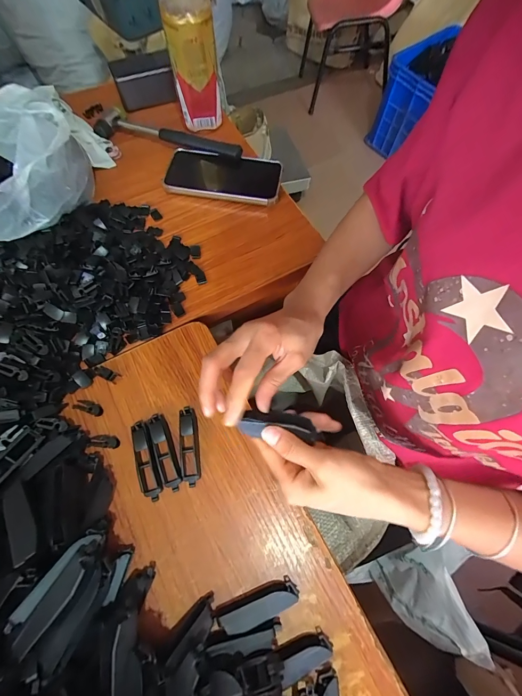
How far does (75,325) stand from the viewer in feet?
1.17

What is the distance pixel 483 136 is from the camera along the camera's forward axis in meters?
0.19

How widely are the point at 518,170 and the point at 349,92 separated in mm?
1748

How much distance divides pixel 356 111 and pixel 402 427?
171.8 centimetres

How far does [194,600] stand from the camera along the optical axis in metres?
0.28

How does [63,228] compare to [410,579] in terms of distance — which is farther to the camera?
[410,579]

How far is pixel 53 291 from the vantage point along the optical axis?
35.3cm

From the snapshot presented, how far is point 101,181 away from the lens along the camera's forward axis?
0.46m

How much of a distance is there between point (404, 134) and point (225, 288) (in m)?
1.27

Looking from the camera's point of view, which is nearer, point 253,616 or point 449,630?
point 253,616

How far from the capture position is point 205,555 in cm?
29.5

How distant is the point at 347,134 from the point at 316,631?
5.762 feet

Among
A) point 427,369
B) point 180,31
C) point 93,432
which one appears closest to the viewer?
point 427,369

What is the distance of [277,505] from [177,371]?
0.591 ft

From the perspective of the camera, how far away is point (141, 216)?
0.44 meters

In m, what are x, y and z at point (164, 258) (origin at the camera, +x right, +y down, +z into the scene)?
(-0.128, -0.119, 0.413)

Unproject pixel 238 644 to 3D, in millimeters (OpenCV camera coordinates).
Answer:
(-19, 245, 258)

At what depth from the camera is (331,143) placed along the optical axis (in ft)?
4.76

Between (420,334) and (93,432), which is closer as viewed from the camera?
(420,334)

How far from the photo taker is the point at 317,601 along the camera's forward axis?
283 mm

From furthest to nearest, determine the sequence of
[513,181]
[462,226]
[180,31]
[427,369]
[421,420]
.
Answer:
1. [180,31]
2. [421,420]
3. [427,369]
4. [462,226]
5. [513,181]

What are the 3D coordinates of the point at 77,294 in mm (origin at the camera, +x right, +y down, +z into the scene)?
(-211, -62, 358)

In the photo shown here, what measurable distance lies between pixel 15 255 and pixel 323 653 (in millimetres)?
500
